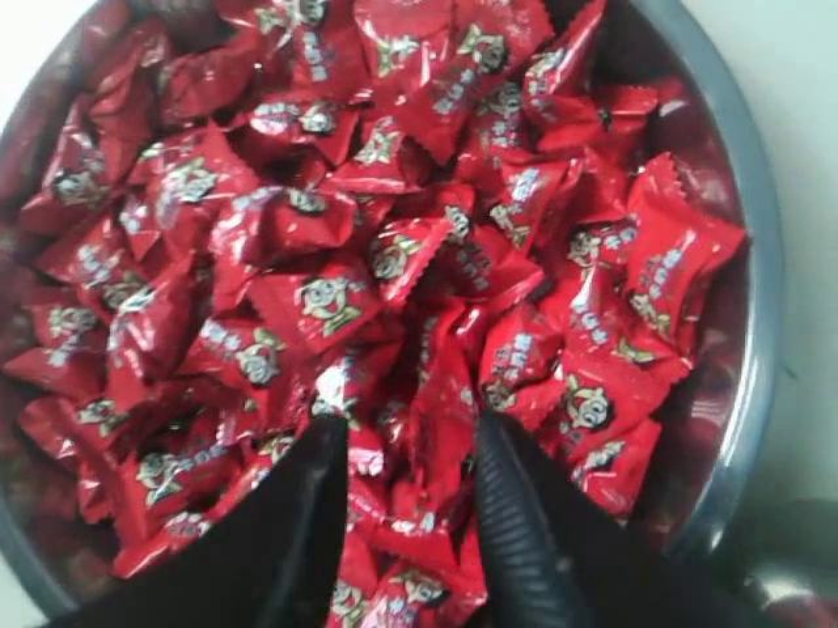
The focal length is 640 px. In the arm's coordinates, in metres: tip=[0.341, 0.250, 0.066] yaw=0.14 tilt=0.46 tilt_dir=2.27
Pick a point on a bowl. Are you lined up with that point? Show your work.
Bowl: at (714, 415)
Spot straight below the gripper: (467, 406)
Gap right in the image ≈ 0.061 m
Gap up in the image ≈ 0.003 m
Image right, in the arm's axes = (cos(yaw), sin(yaw)) = (cos(0.14), sin(0.14)) = (0.990, 0.140)
Image up, in the arm's axes = (-sin(yaw), cos(yaw)) = (-0.140, 0.990)
Move = gap right · image right + gap up · image up = 0.061 · (0.990, 0.140) + 0.003 · (-0.140, 0.990) = (0.060, 0.012) m
Goal = tip + move = (0.341, 0.250) + (0.060, 0.012) = (0.401, 0.262) m
Distance to move = √(0.060² + 0.012²) = 0.061 m
Lined up (within 0.02 m)? 0.061 ≥ 0.02, so no
